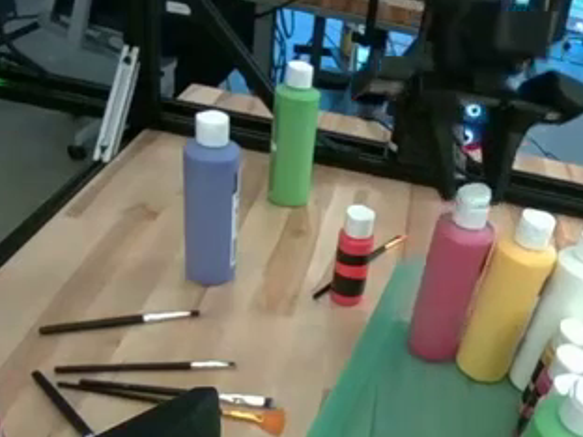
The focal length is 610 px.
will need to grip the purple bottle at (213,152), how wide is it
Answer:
4.7 cm
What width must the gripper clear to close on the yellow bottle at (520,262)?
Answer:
4.5 cm
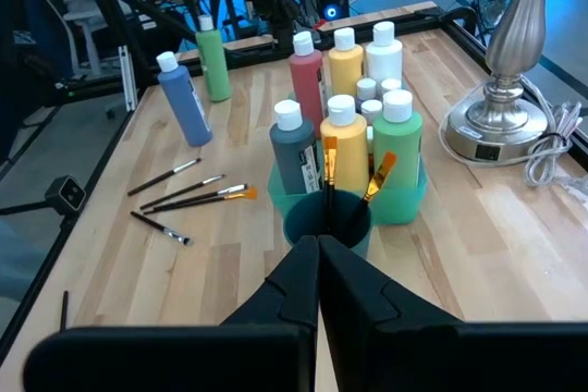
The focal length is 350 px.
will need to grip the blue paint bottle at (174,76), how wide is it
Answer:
4.7 cm
